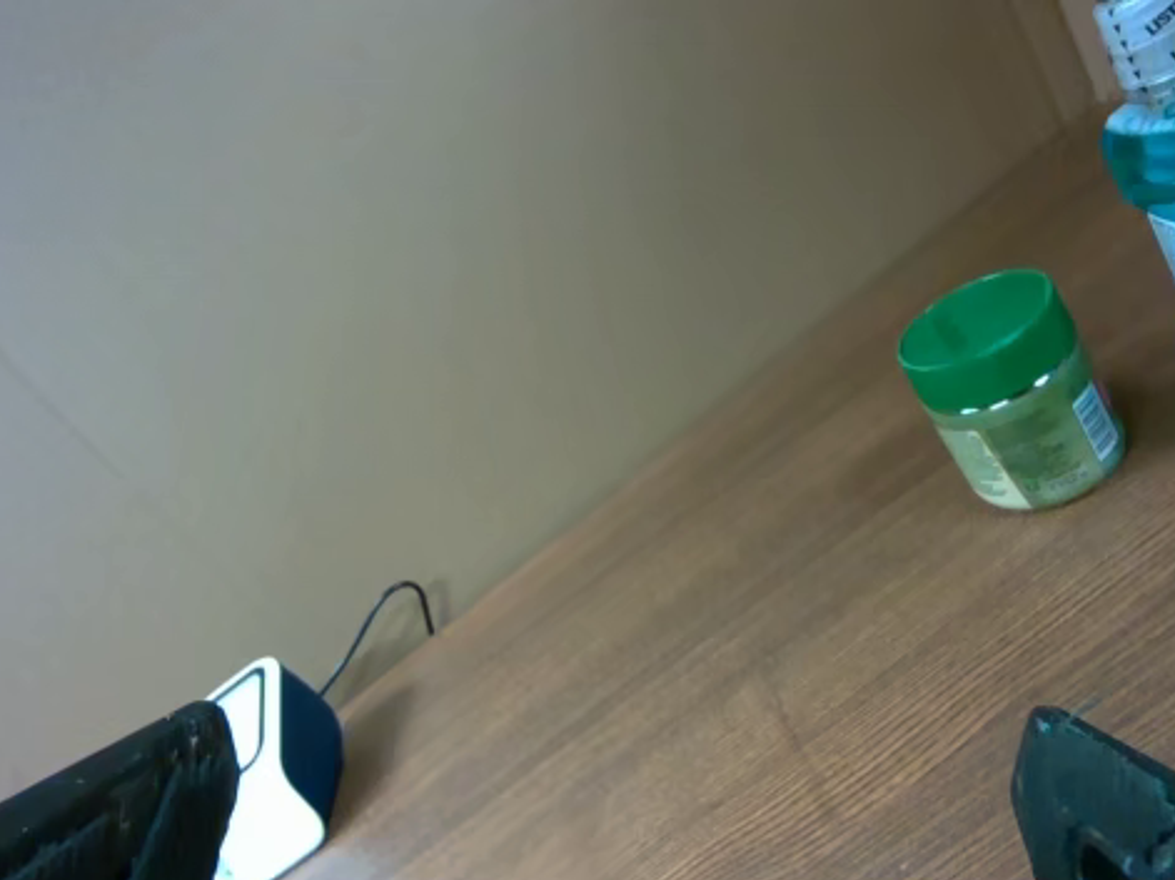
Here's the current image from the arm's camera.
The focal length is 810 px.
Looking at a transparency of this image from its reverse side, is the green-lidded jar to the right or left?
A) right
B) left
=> B
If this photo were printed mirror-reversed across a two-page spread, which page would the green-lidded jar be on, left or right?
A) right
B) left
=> B
